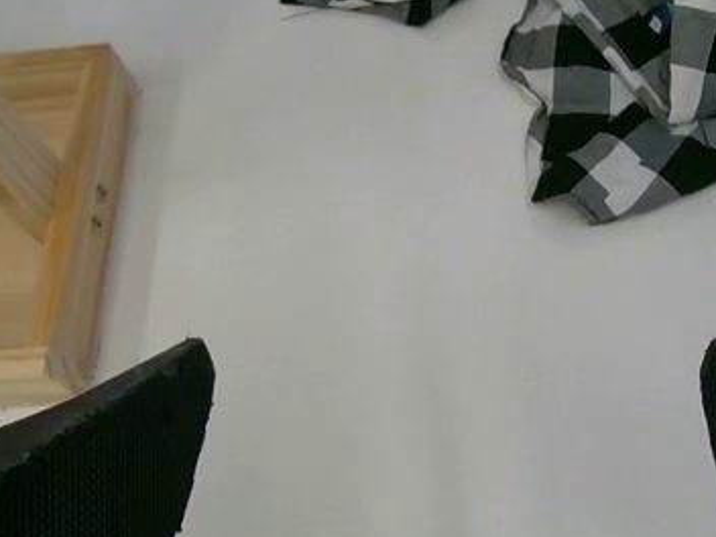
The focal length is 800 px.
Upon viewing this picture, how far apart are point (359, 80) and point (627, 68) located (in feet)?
0.628

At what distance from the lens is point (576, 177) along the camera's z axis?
47.9 cm

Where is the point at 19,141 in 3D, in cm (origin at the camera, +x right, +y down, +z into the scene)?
(-19.0, -7.3, 48.0)

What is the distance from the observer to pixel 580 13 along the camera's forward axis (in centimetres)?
55.1

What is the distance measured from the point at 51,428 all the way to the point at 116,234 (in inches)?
18.48

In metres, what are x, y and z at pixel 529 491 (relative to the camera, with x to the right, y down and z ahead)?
(0.095, 0.122, 0.431)

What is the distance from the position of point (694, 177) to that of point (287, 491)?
0.310m

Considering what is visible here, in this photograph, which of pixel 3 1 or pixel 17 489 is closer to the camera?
pixel 17 489

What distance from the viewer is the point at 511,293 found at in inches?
19.09

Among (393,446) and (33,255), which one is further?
(33,255)

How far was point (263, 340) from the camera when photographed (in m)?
0.502

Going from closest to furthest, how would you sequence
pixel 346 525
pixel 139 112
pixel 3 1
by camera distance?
1. pixel 346 525
2. pixel 139 112
3. pixel 3 1

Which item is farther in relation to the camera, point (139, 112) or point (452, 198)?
point (139, 112)

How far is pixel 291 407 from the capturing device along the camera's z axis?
479mm

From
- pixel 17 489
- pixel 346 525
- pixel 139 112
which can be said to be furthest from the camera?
pixel 139 112

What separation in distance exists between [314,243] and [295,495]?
159 millimetres

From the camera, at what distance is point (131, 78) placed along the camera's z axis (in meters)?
0.595

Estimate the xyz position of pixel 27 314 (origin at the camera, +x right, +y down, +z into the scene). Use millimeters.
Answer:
(-206, 28, 536)

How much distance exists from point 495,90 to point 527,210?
10.2 centimetres

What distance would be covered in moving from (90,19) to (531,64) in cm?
35.1

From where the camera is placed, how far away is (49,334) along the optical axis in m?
0.471

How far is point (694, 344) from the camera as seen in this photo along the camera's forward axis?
449 mm

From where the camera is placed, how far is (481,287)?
490 mm
